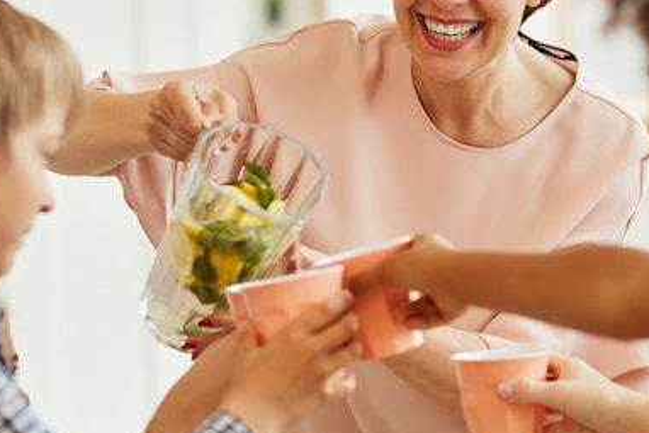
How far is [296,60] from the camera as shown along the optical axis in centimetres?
203

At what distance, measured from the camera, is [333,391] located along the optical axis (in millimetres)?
1275

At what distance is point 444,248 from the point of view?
1.31 meters

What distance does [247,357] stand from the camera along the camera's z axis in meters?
1.28

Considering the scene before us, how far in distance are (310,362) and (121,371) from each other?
230 centimetres

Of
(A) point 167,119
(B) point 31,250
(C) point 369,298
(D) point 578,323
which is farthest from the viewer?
(B) point 31,250

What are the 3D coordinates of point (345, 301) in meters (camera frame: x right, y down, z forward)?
(0.02, 0.08, 1.29)

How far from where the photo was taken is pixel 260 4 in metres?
4.02

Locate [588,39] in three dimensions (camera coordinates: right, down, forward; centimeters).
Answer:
(66, -44, 359)

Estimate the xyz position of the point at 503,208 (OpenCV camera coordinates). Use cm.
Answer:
(24, -1, 196)

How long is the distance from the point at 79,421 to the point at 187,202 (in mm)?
2140

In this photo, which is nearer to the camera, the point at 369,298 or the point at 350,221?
the point at 369,298

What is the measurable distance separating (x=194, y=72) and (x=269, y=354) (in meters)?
0.84

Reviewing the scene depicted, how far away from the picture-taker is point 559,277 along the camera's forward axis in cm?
113

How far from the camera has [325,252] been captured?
1946 mm

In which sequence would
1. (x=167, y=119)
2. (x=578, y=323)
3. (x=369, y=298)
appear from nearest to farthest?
1. (x=578, y=323)
2. (x=369, y=298)
3. (x=167, y=119)

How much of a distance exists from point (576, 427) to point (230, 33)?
6.68 feet

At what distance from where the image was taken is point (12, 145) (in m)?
1.22

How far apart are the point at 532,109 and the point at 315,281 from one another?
828mm

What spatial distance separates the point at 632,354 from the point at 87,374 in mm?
1847

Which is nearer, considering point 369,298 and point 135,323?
point 369,298

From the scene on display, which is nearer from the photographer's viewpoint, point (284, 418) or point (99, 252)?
point (284, 418)

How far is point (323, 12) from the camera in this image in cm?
371
